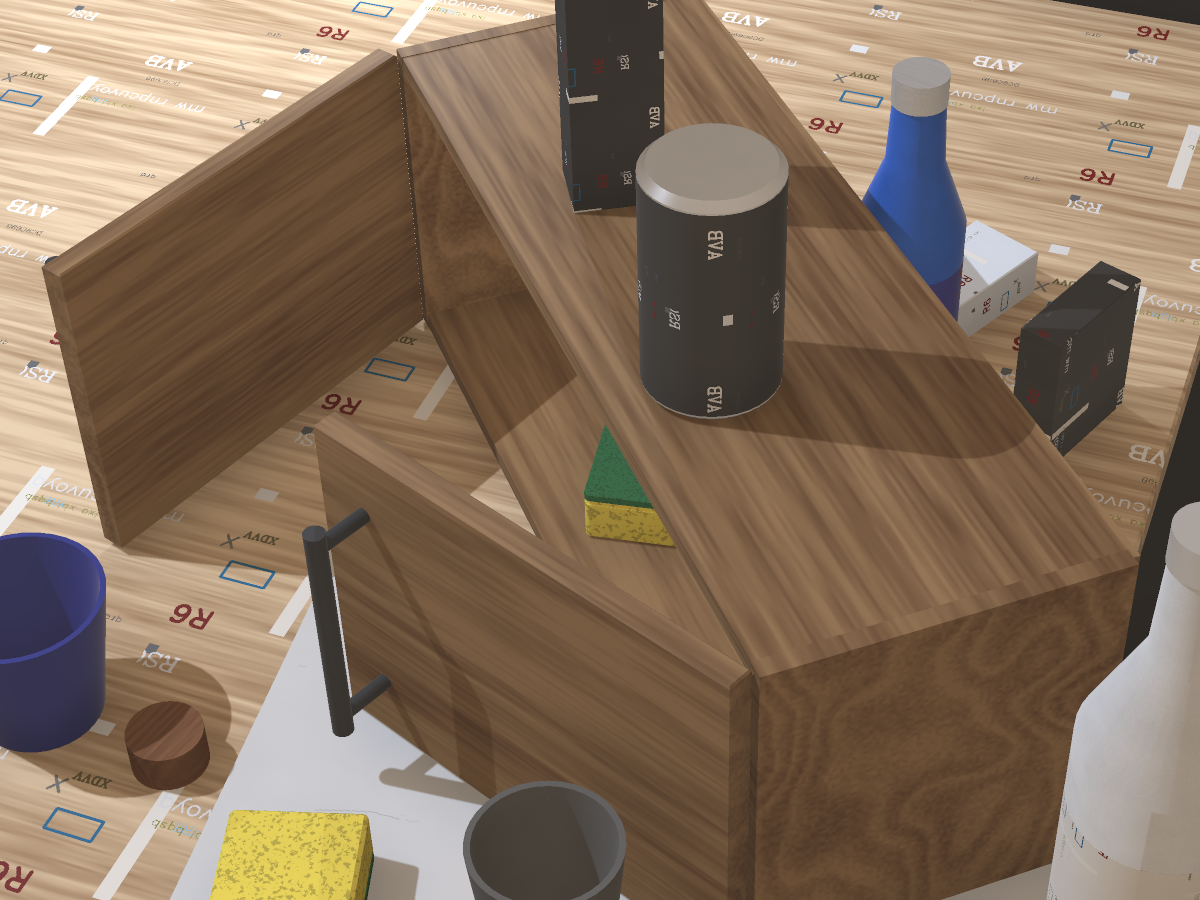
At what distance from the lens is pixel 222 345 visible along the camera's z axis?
129.3cm

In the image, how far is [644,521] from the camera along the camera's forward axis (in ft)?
4.144

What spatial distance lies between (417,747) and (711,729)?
24.8cm

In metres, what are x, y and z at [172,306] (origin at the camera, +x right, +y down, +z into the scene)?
(-0.226, -0.076, 1.247)

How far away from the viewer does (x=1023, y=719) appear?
3.405 feet

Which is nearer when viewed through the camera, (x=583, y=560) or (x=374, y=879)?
(x=374, y=879)

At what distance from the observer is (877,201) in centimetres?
125.5

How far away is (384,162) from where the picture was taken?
4.406ft

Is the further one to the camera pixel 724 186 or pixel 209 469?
pixel 209 469

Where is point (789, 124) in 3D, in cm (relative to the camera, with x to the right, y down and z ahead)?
(10.0, -17.2, 125.0)

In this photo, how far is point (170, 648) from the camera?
1.244 meters

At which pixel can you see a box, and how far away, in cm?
[1078, 355], 128.7 cm

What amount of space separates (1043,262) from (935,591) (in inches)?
20.86

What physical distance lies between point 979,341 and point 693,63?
258mm

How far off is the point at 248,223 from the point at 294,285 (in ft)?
0.209

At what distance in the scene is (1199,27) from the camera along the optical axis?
1.667 m

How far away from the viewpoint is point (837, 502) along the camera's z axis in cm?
103.1

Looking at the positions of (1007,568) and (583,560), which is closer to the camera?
(1007,568)
